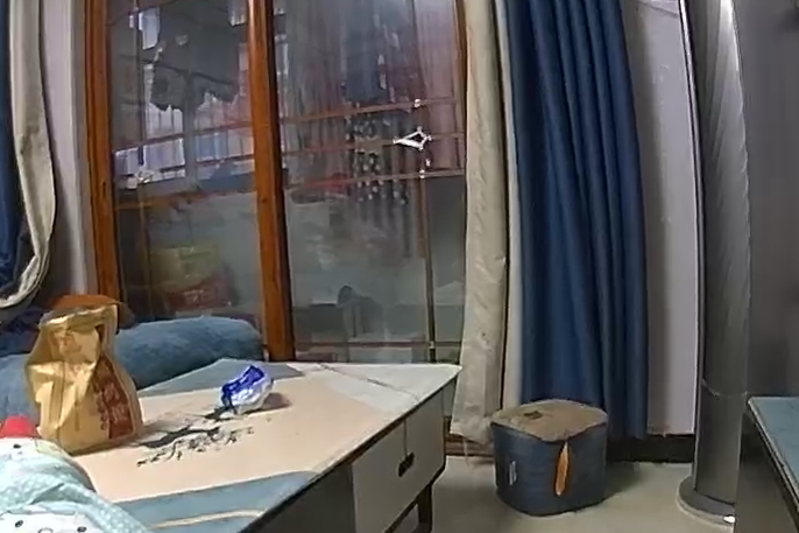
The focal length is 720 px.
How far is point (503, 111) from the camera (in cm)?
201.9
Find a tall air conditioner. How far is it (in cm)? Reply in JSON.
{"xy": [744, 180], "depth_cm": 153.2}
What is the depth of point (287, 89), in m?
2.644
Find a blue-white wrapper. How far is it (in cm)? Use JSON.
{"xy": [248, 387], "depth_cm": 143.5}
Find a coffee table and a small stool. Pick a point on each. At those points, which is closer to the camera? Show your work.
Coffee table: at (313, 427), depth ≈ 131.4 cm
Small stool: at (550, 454), depth ≈ 180.2 cm
Comparison: 131.4 < 180.2
Answer: coffee table
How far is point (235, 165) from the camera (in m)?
2.760
